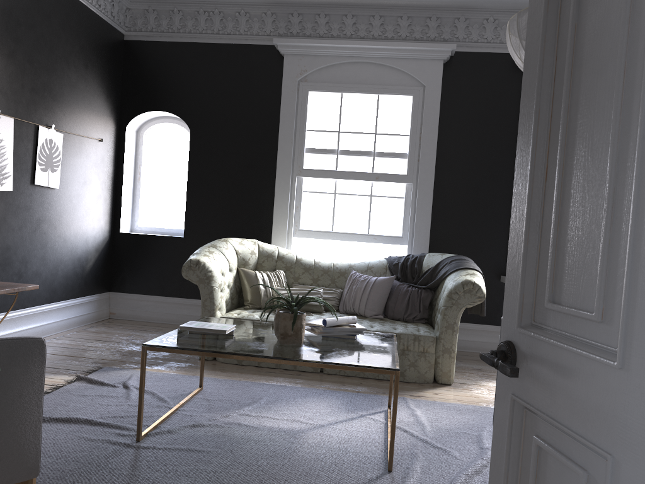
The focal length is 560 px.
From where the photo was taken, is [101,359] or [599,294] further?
[101,359]

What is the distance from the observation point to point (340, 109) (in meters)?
6.54

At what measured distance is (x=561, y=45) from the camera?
129 centimetres

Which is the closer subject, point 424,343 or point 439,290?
point 424,343

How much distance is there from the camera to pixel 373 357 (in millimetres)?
3242

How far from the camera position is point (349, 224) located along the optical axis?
663 centimetres

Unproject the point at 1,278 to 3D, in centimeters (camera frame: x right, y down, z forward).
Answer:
(-289, 23, 502)

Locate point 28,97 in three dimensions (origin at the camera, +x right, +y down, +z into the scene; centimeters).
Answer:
(-274, -144, 520)

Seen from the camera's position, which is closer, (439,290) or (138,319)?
(439,290)

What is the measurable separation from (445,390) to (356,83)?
366cm

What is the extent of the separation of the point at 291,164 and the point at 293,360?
389cm

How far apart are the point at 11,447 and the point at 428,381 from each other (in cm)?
359

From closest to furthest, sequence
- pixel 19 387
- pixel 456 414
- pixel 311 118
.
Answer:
pixel 19 387 < pixel 456 414 < pixel 311 118

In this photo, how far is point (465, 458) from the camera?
10.7ft

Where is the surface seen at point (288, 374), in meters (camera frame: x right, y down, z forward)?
(-0.30, 1.07, 4.92)

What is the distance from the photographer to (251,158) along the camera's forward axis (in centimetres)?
677

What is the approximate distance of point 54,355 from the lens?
4.98 metres

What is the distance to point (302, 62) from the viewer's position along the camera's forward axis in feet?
21.4

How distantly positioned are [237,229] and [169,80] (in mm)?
2014

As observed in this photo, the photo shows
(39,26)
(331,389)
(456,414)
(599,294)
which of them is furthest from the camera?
(39,26)

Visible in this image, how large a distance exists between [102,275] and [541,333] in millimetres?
6410

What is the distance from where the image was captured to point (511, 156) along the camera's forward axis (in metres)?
6.42

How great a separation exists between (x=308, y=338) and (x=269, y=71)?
413 cm
